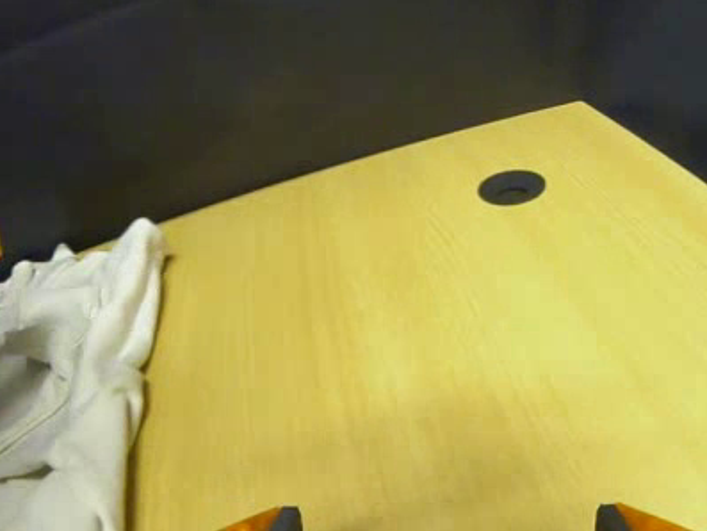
### the spot at (437,4) or the tabletop at (533,367) nearer to camera
The tabletop at (533,367).

### Depth estimate for the spot at (227,184), please. Use centimeters. Write numbers in words.
Fifty-six centimetres.

### How far is the spot at (20,316) from the tabletop at (533,367) in centimeters? Write numbers in words.
Forty-six centimetres.

### From where this photo was taken, how far away is the spot at (561,120) in centimeters? Write numbers in words.
Fifty-three centimetres.

### I'd like the distance from the camera to the spot at (503,302). Use centimeters. Write numbers in words.
Thirty-five centimetres.

### Does the spot at (20,316) lie beyond 30 centimetres of the camera? Reply YES or NO.
YES.

### What's the distance to the spot at (307,478) from the camera position in centimeters? Write numbers in words.
Twenty-eight centimetres.

### If you measured straight from the spot at (561,120) to the spot at (121,186) with a ruler, what would you get in centimeters? Write numbers in words.
Forty-four centimetres.

